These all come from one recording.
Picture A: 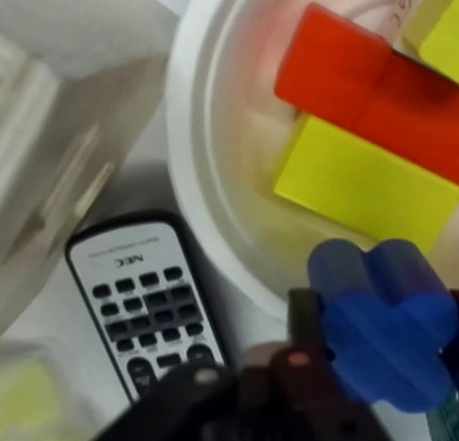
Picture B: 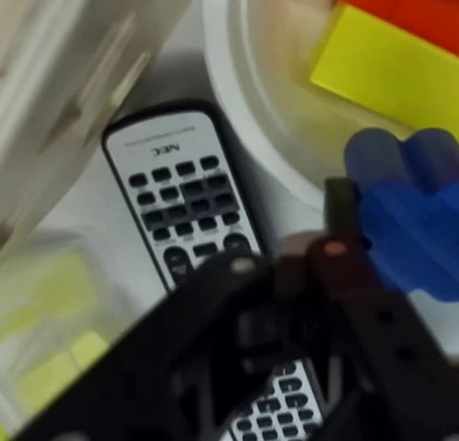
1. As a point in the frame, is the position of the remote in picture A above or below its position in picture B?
below
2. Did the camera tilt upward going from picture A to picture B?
no
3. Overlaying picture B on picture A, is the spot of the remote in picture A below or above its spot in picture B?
below
